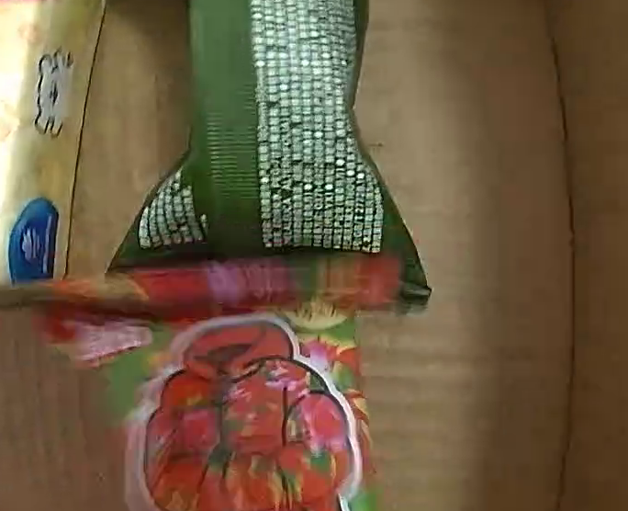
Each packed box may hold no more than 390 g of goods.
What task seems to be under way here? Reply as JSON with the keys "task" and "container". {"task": "handling packaged goods, likely packing or picking them", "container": "cardboard box"}
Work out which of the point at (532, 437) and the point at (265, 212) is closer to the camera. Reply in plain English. The point at (265, 212) is closer.
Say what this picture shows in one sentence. It is a close view of several colourful packages against brown cardboard, including a green one with a pale speckled pattern and a red and green one with a cartoon figure.
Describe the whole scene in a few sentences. Several packages sit against brown cardboard that looks like the inside of a box. A dark green package with pale speckled panels is at the top, a red and green package with a cartoon-like figure is below it, and a pale yellow package with a blue mark is at the left edge. The upper edge of the red package is blurred, which suggests movement.
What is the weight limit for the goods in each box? 390 g
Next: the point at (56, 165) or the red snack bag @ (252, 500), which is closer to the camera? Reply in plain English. That's the red snack bag @ (252, 500).
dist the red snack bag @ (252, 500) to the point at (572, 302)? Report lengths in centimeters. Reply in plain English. They're about 10.6 cm apart.
